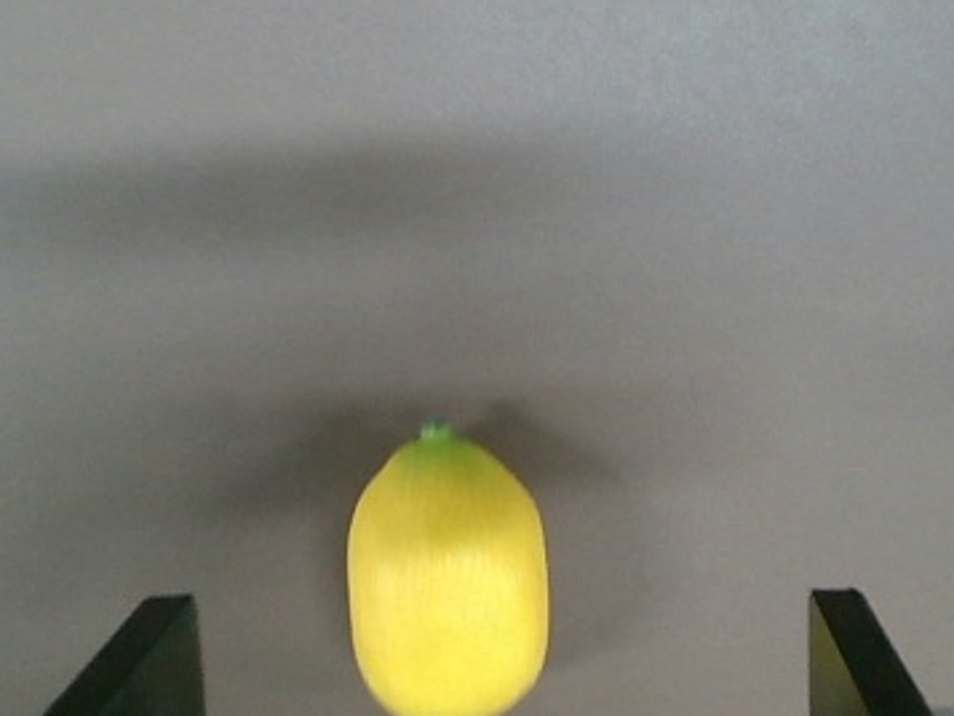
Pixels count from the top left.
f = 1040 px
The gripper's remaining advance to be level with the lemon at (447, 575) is 4.5 inches.
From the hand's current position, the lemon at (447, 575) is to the left.
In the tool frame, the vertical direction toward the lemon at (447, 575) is down.
